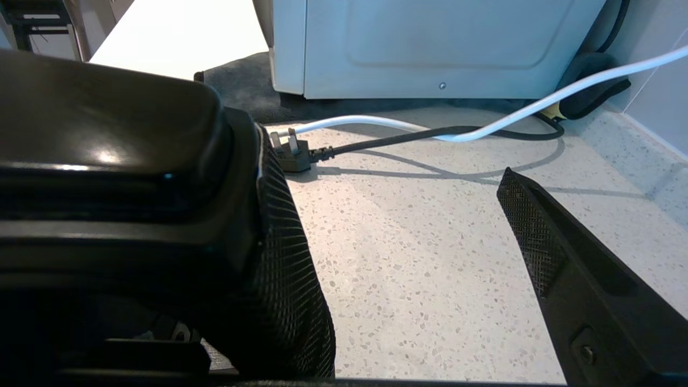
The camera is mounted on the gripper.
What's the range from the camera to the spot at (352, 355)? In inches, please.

It's about 8.2 inches away.

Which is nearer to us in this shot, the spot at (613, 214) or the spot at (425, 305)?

That's the spot at (425, 305).

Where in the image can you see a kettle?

I can't spot any kettle.

